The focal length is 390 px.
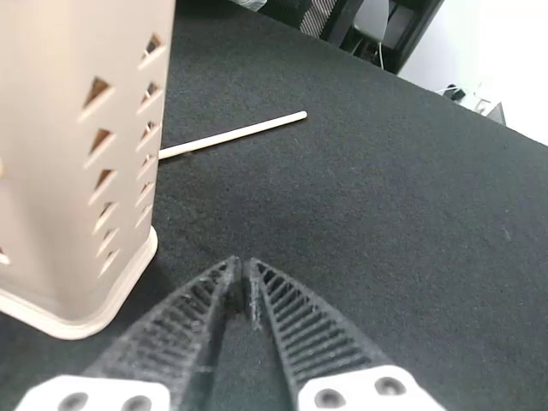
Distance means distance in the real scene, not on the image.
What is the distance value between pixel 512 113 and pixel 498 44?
34.7cm

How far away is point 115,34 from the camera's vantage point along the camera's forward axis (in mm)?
88

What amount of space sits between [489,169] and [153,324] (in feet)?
1.113

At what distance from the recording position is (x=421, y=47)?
55.67 inches

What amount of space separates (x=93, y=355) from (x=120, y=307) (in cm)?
2.3

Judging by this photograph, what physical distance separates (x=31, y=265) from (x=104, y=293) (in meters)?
0.041

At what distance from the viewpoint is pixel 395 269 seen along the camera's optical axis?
246mm

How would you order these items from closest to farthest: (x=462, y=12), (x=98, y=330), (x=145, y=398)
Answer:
(x=145, y=398), (x=98, y=330), (x=462, y=12)

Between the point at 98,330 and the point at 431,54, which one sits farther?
the point at 431,54

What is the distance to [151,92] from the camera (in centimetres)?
13.3

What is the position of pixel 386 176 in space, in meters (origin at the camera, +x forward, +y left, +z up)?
(0.300, -0.091, 0.018)

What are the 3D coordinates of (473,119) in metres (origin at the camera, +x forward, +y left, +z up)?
(0.394, -0.206, 0.082)

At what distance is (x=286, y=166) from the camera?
0.276m

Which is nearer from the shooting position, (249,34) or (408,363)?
(408,363)

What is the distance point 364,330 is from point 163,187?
14.2 cm

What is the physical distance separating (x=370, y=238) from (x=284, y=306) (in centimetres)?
16.3

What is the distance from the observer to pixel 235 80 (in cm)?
32.3

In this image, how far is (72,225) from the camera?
0.114 m

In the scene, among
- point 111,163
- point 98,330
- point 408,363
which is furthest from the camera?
point 408,363

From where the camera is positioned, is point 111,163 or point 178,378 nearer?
point 178,378

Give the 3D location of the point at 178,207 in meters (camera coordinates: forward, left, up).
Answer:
(0.229, 0.053, -0.004)

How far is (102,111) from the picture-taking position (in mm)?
98

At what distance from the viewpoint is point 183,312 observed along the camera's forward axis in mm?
102
